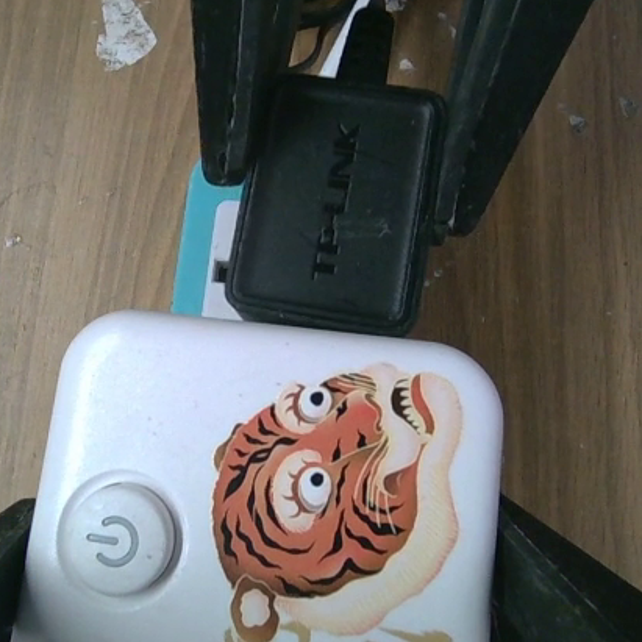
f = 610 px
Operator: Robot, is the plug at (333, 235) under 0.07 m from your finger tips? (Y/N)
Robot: Y
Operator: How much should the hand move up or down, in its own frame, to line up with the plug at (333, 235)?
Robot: up 0.046 m
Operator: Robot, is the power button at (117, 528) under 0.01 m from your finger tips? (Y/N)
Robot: N
